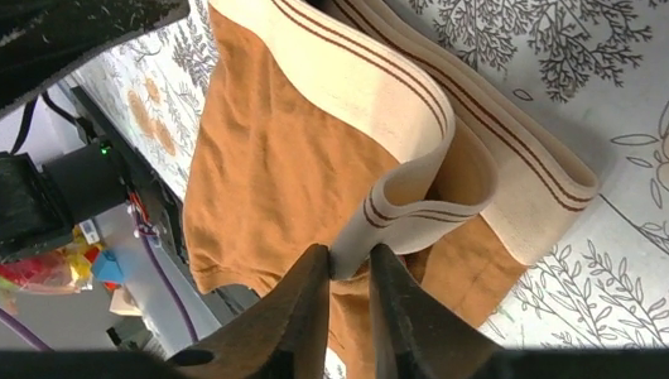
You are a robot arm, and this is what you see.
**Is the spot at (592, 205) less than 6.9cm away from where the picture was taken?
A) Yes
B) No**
B

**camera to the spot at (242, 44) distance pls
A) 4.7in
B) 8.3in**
B

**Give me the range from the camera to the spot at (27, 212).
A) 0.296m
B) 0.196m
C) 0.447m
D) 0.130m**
C

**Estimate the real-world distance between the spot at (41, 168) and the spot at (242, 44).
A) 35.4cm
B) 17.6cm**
A

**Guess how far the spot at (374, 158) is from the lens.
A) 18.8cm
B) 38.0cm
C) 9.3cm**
A

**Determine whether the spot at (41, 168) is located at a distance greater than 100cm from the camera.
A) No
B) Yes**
A

